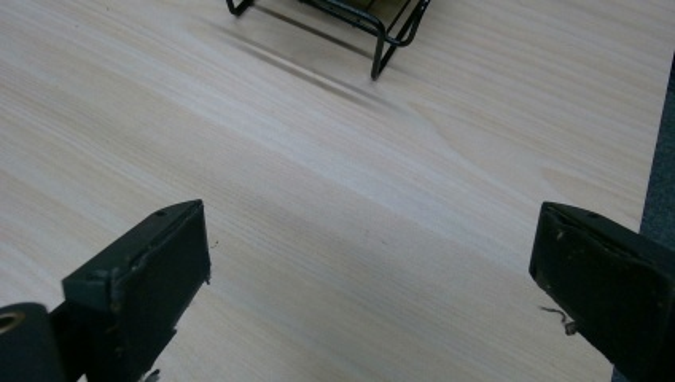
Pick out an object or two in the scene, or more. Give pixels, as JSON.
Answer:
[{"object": "wire rack", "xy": [374, 31]}]

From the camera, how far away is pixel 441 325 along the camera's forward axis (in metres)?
0.169

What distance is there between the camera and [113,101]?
0.210 metres

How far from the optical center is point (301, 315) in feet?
0.551

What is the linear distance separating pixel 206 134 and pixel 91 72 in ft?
0.296

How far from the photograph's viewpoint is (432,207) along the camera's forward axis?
19.1 cm

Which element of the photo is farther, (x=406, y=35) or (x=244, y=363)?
(x=406, y=35)

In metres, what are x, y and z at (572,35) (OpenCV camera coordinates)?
(0.166, -0.109, 0.242)

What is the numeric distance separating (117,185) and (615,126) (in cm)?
29.9

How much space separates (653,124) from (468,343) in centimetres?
18.5

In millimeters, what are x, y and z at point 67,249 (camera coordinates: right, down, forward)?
(-138, 30, 176)

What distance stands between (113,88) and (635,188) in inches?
12.56

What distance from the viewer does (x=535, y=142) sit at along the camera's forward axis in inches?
8.21

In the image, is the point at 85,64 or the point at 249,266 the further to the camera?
the point at 85,64

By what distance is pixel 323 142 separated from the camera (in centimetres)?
20.3

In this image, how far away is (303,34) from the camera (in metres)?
0.234

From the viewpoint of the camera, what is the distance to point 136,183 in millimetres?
190

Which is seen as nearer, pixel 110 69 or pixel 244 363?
pixel 244 363
